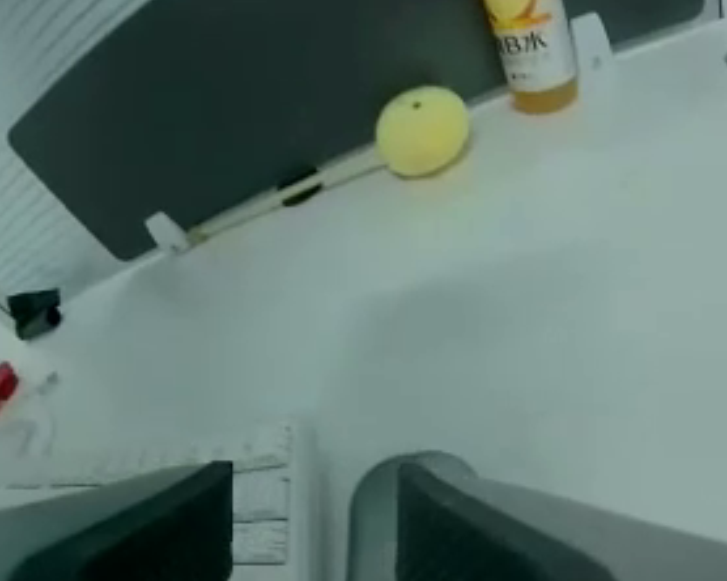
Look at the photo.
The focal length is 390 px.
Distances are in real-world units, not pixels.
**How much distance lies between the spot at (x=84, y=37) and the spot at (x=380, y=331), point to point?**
40.3 cm

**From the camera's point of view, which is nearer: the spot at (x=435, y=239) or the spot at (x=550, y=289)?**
the spot at (x=550, y=289)

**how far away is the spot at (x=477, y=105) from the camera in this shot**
35.4 cm

